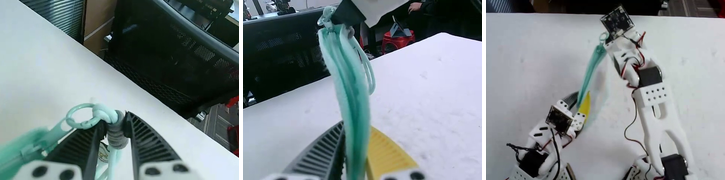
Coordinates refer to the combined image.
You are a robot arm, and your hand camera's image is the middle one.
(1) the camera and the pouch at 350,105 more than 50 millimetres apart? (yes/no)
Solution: yes
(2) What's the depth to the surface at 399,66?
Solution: 512 millimetres
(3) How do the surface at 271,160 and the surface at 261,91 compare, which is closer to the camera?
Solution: the surface at 271,160
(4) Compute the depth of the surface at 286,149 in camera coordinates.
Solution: 312 millimetres
